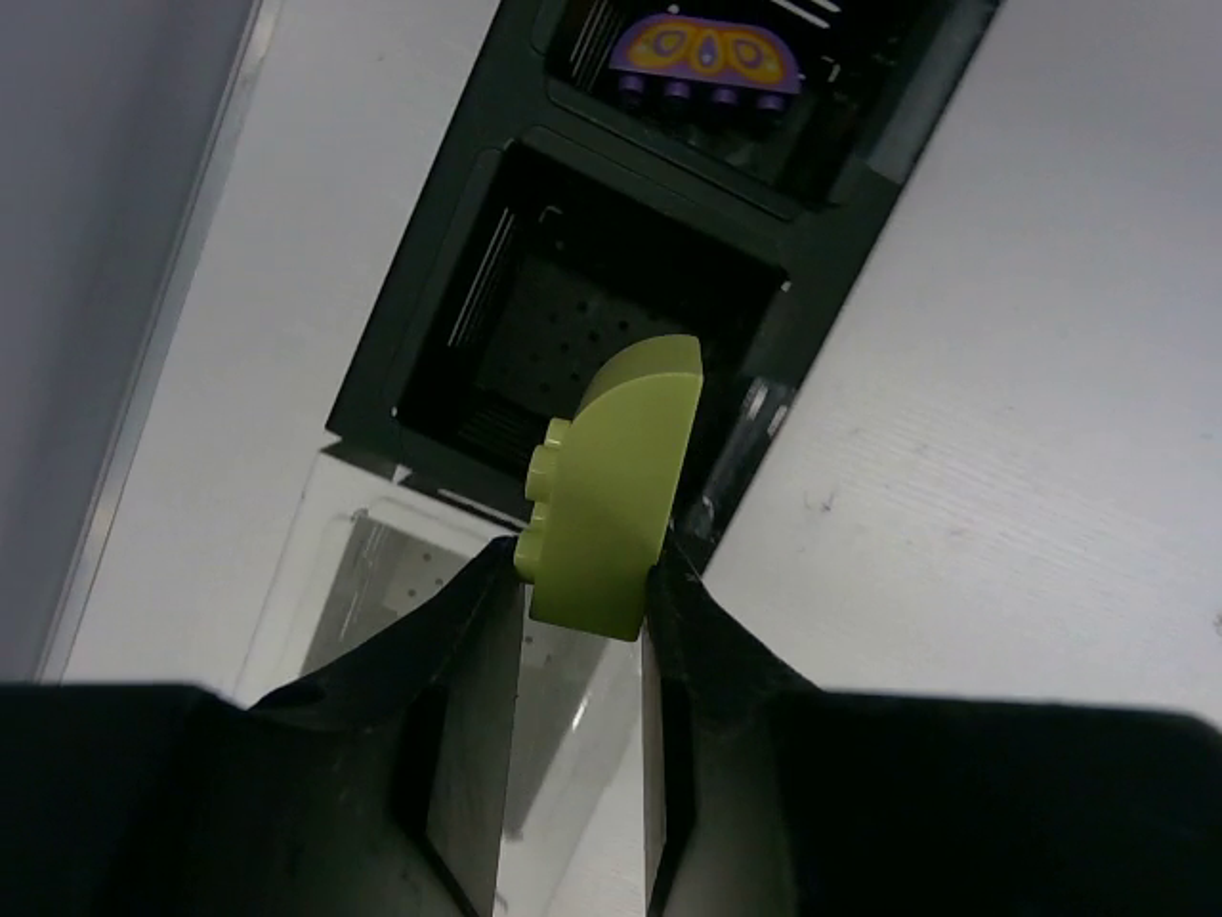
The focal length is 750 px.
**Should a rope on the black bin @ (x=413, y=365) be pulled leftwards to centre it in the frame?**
no

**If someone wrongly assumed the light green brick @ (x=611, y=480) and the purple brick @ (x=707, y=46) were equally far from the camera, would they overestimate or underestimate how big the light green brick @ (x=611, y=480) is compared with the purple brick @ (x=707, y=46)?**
overestimate

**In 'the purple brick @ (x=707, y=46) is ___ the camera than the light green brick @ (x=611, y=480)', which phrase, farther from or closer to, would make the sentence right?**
farther from

